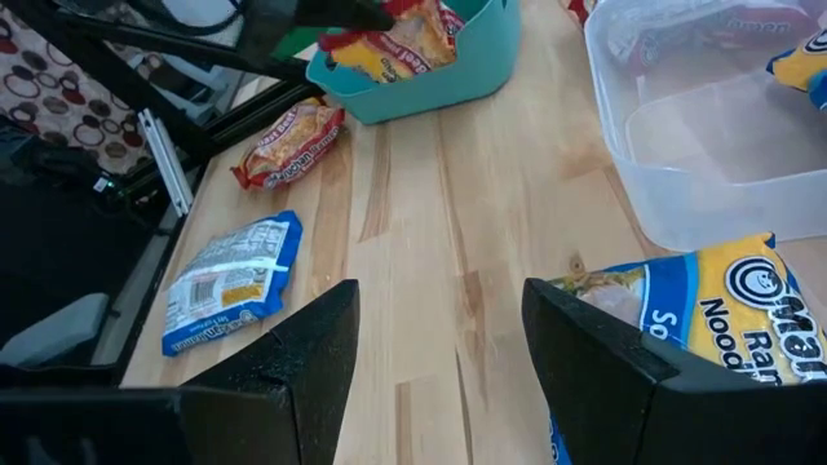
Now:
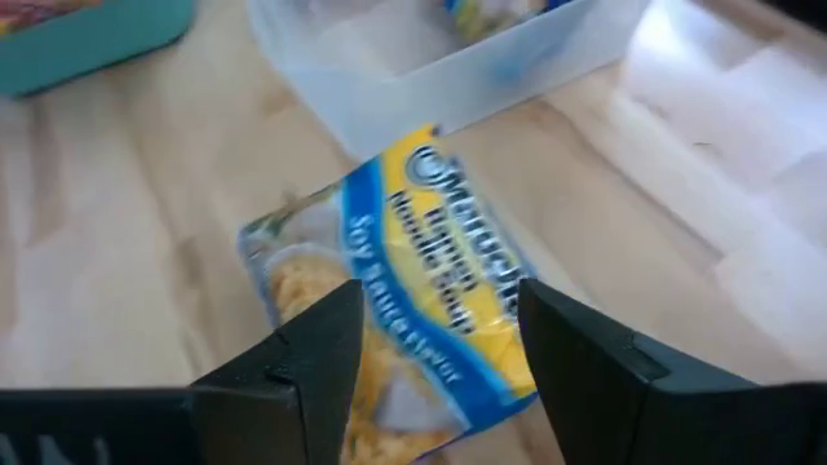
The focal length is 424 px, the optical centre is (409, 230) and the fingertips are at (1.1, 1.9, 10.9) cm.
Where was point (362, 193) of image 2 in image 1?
[671, 288]
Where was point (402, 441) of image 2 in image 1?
out of view
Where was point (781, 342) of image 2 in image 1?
out of view
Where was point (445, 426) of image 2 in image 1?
out of view
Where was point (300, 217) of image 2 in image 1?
[598, 293]
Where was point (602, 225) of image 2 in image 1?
out of view
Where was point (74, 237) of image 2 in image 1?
[390, 243]
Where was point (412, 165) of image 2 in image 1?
[739, 275]
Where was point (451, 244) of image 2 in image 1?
[773, 377]
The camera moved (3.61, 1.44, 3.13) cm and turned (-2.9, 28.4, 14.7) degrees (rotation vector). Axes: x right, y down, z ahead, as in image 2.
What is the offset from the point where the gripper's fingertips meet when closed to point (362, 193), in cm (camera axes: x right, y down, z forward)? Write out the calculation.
In image 1: (671, 288)
Lens distortion: small
Corrected for the turn = (671, 288) rotated by (2.9, -28.4, -14.7) degrees = (437, 226)
Disparity in x = 437 - 362 = 75 px
Pixels from centre = 437 - 409 = 28 px
Depth = (focal length × move right - pixels from centre × move ahead) / disparity = (424 × 3.61 - 28 × 3.13) / 75 = (1530.64 - 87.64) / 75 = 1443 / 75 = 19.2 cm
Right of the camera = (x - centre x) × depth / focal length = (362 - 409) × 19.2 / 424 = -2.1 cm
Down from the camera = (y - centre y) × depth / focal length = (193 - 230) × 19.2 / 424 = -1.7 cm
From the fingertips = (right, down, depth) - fingertips = (-2.1, -1.7, 19.2) - (1.1, 1.9, 10.9) = (-3.2, -3.6, 8.3) cm
Is that point where the fingertips would close? no
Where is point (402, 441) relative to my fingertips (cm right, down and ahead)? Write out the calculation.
In image 1: out of view, so can't triangulate
Depth by eye ≈ 15.4 cm
Right of the camera = (x - centre x) × depth / focal length = (402 - 409) × 15.4 / 424 = -0.3 cm
Down from the camera = (y - centre y) × depth / focal length = (441 - 230) × 15.4 / 424 = 7.7 cm
From the fingertips = (right, down, depth) - fingertips = (-0.3, 7.7, 15.4) - (1.1, 1.9, 10.9) = (-1.4, 5.8, 4.5) cm
Is that point where the fingertips would close? no
